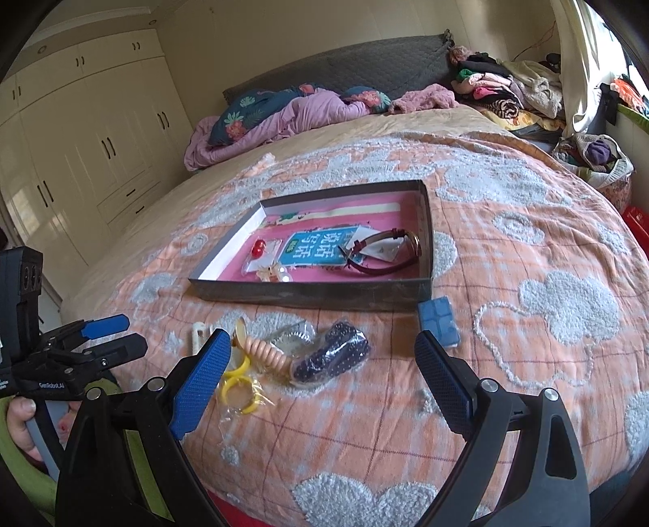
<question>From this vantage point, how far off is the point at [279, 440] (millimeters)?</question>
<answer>166</answer>
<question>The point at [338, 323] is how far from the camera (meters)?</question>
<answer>0.224</answer>
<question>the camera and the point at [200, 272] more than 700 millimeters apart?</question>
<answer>no</answer>
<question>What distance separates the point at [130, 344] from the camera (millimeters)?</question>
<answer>132</answer>
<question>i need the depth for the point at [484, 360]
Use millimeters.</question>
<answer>159</answer>
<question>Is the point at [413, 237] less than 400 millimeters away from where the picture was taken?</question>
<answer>yes</answer>
